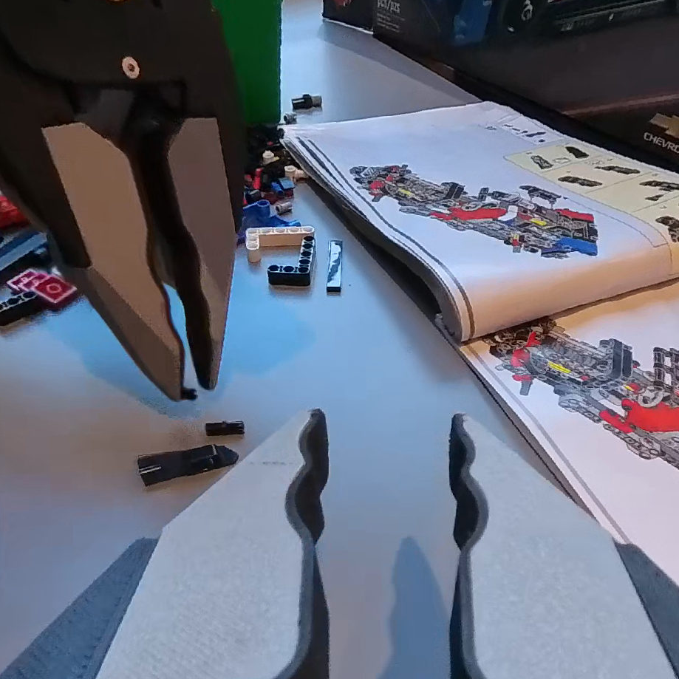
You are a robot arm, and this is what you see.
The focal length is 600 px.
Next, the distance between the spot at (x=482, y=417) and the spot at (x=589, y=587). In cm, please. 19.0
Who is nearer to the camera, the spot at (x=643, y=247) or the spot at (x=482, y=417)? spot at (x=482, y=417)
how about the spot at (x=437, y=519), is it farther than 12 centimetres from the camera Yes.
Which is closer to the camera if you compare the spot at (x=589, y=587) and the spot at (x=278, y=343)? spot at (x=589, y=587)
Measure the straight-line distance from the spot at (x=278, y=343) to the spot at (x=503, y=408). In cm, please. 11.6
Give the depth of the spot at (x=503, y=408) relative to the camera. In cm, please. 26.7
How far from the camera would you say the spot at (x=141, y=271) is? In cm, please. 23.1
